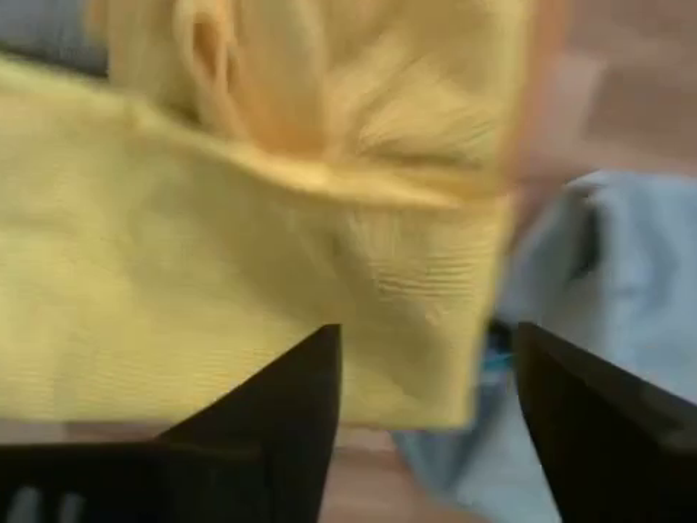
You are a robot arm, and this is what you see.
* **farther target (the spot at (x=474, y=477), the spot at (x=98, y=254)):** The spot at (x=474, y=477)
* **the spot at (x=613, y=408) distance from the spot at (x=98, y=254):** 152 mm
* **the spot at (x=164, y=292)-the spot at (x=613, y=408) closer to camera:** The spot at (x=613, y=408)
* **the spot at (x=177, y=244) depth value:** 158 mm
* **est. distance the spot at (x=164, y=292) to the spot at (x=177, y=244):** 18 mm
